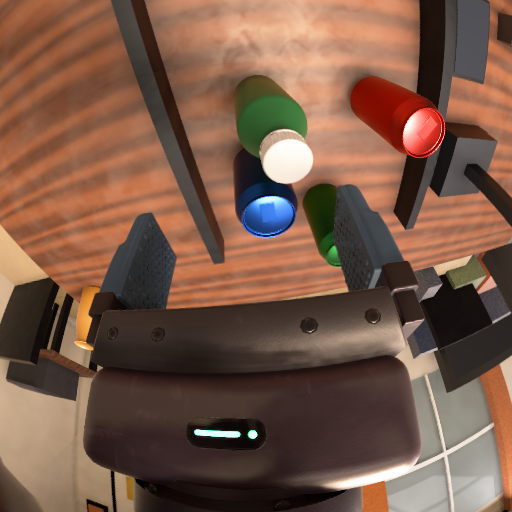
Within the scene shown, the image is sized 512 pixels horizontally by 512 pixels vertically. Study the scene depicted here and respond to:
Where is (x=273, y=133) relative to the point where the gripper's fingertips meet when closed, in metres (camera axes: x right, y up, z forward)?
(0.015, 0.056, 0.004)

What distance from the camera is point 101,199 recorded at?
0.33m

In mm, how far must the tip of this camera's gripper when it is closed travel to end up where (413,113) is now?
181

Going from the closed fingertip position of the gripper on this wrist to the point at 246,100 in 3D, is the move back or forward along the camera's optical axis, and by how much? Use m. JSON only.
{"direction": "forward", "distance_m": 0.034}

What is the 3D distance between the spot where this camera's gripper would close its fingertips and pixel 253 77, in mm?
193

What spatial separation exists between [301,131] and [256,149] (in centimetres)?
3.5

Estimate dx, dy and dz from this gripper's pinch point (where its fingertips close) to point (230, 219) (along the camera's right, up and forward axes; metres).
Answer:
(-0.036, 0.042, 0.266)

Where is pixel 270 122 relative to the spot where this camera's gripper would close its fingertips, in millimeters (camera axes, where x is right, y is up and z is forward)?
(14, 70, 15)

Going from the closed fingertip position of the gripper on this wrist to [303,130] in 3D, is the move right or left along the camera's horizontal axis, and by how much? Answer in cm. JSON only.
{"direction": "right", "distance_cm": 3.9}

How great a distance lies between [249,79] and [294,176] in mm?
158

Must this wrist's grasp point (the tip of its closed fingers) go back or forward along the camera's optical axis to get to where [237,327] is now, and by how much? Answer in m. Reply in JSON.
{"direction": "back", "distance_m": 0.066}

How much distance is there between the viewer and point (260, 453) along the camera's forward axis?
4.2 cm

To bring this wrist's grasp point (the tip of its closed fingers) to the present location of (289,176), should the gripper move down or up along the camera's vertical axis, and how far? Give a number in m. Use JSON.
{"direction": "up", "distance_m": 0.031}

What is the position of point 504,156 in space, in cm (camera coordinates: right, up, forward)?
(53.3, 21.3, 30.3)

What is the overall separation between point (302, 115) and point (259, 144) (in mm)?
42

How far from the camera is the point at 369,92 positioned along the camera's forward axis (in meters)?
0.21

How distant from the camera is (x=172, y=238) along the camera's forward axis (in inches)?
16.31

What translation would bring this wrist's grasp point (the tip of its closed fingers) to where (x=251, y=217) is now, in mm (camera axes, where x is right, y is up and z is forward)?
(1, 21, 112)

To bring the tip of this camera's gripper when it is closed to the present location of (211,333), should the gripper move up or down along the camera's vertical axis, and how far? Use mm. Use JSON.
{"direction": "down", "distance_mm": 38}

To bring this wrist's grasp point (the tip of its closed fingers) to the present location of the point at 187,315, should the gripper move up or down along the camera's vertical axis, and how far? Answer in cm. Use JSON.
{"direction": "down", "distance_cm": 3.4}
